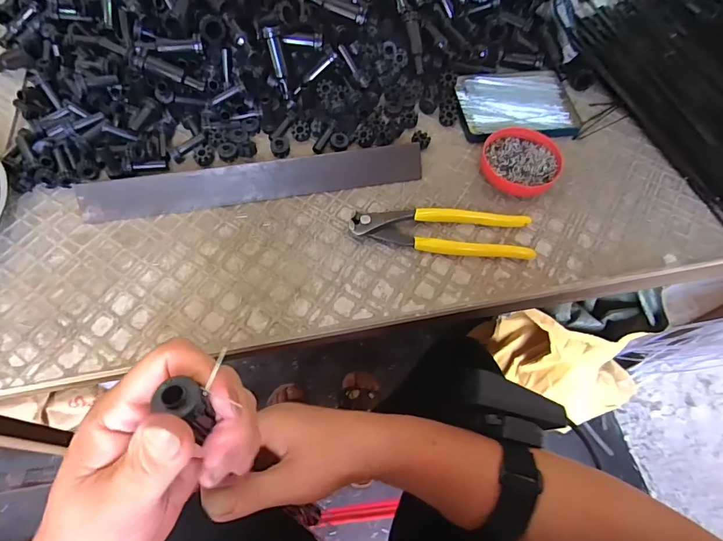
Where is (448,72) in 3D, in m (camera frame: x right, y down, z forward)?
(0.098, -0.225, 0.480)

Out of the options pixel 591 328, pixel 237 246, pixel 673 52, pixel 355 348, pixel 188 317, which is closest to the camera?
pixel 188 317

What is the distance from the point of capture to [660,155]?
0.471 metres

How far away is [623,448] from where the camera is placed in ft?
3.477

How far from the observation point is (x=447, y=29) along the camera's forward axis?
0.490 metres

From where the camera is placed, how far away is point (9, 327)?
1.110ft

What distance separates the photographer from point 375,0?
480mm

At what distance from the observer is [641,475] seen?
1024 millimetres

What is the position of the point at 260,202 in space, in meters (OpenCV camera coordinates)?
(-0.097, -0.065, 0.406)

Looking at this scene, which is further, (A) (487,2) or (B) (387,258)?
(A) (487,2)

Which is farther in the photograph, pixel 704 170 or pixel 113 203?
pixel 704 170

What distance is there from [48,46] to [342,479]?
534 millimetres

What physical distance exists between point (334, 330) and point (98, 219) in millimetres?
242

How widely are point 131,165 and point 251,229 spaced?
0.136 m

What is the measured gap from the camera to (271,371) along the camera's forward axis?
110.8 centimetres

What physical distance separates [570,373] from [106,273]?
2.448 ft

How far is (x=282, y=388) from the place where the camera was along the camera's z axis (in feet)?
3.002

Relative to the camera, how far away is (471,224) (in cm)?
40.4

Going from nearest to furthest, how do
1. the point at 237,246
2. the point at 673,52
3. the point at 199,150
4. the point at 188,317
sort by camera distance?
the point at 188,317
the point at 237,246
the point at 199,150
the point at 673,52

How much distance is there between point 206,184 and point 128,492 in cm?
29.2

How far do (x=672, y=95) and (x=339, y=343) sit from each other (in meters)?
0.862

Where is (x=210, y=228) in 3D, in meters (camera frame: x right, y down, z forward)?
(-0.139, -0.039, 0.389)
